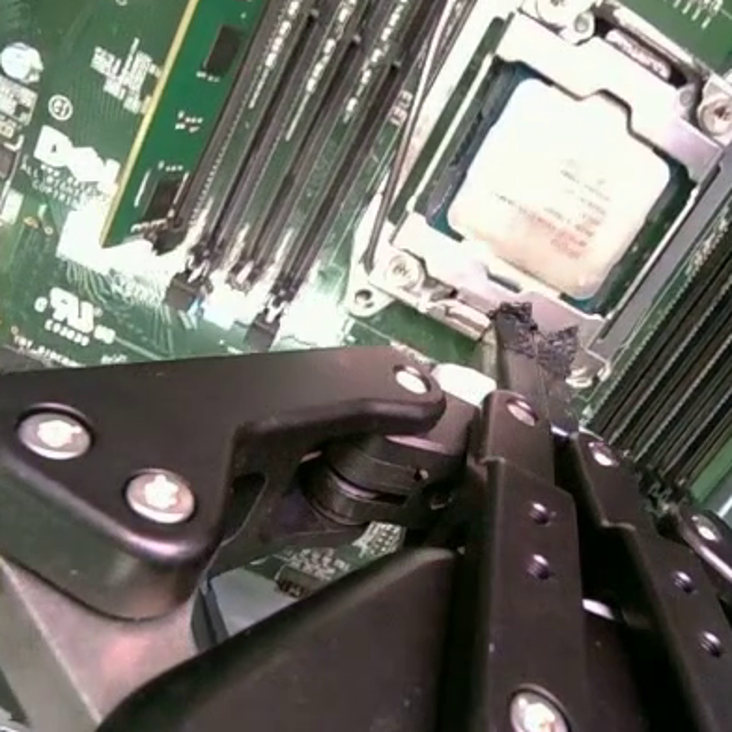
Tell me if the chip at (561,187) would slide into a 2.9 inches opening without touching the sides. Answer yes or no.
Yes.
